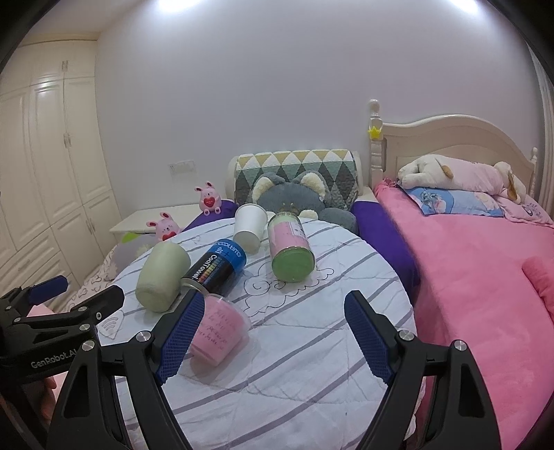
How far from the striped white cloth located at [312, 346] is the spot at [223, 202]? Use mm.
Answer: I'd say 975 millimeters.
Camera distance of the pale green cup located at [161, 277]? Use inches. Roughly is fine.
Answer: Depth: 11 inches.
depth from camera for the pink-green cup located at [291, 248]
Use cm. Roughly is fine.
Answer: 30 centimeters or so.
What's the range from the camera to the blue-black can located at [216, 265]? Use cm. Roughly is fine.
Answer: The blue-black can located at [216, 265] sits about 30 centimeters away.
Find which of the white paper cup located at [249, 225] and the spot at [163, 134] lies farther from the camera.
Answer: The spot at [163, 134], I'd say.
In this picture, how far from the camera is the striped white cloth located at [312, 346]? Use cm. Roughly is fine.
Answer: I'd estimate 22 centimeters.
